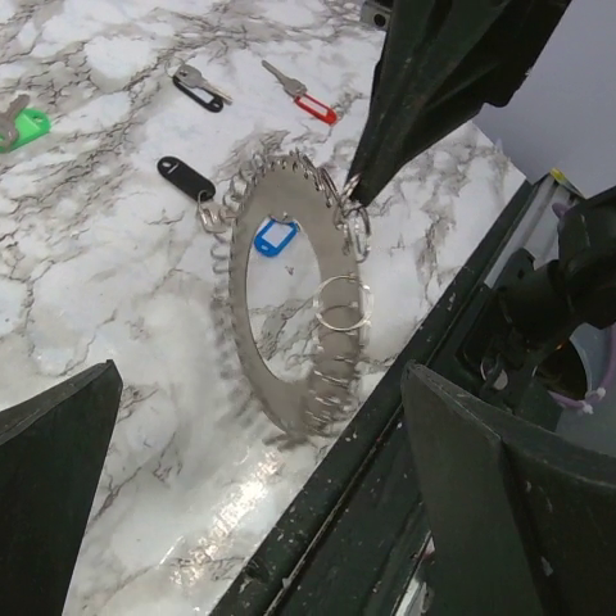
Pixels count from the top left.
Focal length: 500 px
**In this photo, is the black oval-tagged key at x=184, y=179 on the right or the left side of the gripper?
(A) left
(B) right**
A

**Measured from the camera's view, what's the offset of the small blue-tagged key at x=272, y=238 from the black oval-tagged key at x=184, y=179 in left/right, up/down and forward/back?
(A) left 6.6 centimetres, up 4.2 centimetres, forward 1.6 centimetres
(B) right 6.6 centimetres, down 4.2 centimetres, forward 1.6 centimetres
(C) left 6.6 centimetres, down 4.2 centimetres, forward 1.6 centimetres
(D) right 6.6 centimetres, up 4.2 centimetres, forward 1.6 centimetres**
B

